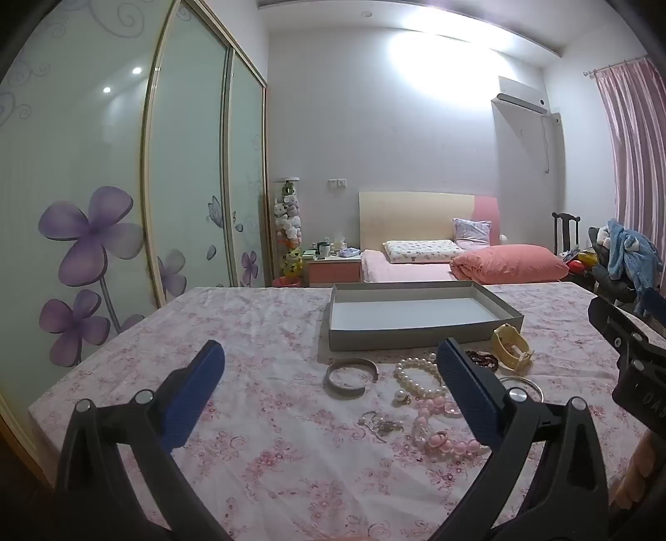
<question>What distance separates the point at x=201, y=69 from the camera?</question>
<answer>I'd say 100.5 centimeters.</answer>
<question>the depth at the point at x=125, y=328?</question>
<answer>Maybe 67.1 centimeters.</answer>
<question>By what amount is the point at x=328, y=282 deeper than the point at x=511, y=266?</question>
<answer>Approximately 102.2 centimeters.</answer>
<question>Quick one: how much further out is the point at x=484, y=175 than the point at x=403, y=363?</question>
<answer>About 187.8 centimeters.</answer>
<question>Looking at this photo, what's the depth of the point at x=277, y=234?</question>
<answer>Its depth is about 229.8 centimeters.</answer>
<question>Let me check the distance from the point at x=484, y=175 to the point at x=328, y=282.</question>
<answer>I get 195.2 centimeters.</answer>
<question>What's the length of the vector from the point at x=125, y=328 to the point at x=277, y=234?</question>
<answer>The distance is about 172.9 centimeters.</answer>
